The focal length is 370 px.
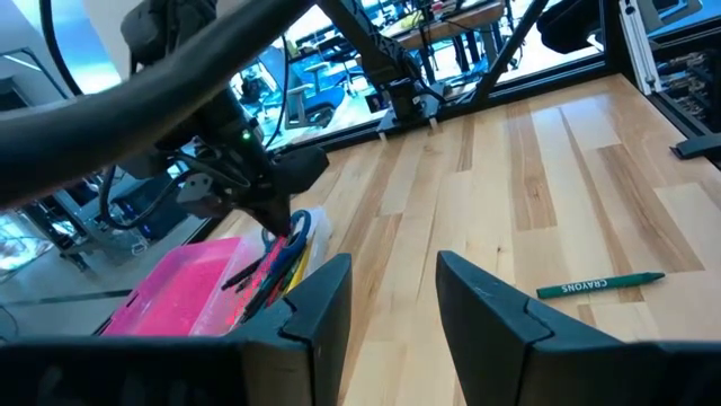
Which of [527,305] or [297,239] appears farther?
[297,239]

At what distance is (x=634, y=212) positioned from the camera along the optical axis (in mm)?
337

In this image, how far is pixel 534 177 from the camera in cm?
44.4

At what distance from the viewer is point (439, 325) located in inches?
12.49

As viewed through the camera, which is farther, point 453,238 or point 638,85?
point 638,85

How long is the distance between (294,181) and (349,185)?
0.265 meters

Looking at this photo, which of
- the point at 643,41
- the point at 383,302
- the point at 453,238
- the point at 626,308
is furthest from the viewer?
the point at 643,41

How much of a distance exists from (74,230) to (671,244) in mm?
4188

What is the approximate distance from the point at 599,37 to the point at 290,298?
743mm

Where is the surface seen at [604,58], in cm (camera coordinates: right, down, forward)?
(40.0, -24.7, 59.8)

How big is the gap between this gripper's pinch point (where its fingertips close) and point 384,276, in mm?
295

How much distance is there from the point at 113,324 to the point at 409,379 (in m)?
0.400

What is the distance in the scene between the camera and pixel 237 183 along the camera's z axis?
369 millimetres

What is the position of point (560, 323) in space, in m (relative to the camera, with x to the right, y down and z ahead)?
(0.035, 0.020, 0.063)

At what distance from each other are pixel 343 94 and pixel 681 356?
137.88 inches

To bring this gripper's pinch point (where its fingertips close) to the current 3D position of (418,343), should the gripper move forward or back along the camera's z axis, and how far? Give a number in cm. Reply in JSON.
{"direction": "forward", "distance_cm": 20.0}

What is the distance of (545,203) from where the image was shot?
1.298 ft

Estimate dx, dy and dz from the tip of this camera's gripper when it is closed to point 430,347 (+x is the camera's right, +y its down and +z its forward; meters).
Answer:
(0.046, 0.098, 0.192)

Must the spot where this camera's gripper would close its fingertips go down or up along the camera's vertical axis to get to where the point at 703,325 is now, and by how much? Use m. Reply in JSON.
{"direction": "down", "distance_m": 0.058}

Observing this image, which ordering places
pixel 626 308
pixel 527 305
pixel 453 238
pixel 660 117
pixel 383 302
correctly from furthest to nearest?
pixel 660 117, pixel 453 238, pixel 383 302, pixel 626 308, pixel 527 305

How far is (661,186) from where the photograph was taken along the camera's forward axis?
351 mm

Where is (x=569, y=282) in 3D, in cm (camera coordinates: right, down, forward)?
(17.2, 6.3, 30.2)

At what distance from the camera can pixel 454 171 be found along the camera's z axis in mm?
531

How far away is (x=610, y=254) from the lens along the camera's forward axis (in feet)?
1.015

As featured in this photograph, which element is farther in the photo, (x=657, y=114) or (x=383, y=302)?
(x=657, y=114)

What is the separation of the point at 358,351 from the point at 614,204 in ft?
0.934

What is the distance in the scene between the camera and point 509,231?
38.0cm
